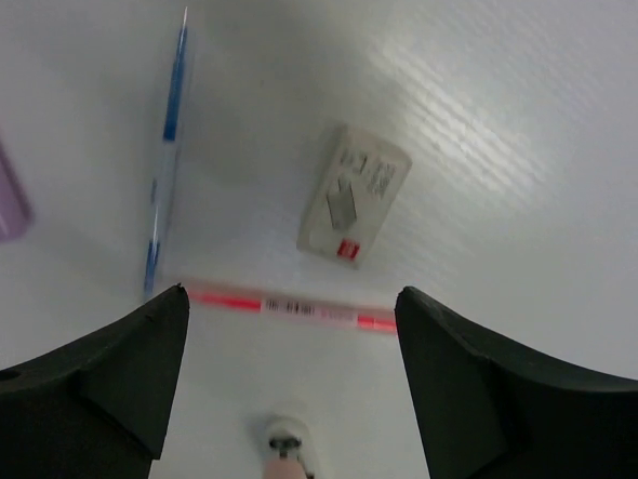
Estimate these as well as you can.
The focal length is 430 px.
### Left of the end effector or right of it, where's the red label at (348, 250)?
right

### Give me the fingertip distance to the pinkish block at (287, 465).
13.6 cm

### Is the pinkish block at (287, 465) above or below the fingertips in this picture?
below

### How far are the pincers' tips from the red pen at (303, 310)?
7.0 cm

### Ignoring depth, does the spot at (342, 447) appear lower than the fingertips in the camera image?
yes

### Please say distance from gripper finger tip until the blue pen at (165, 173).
8.6 cm

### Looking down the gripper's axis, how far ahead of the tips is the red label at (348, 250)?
3.7 cm

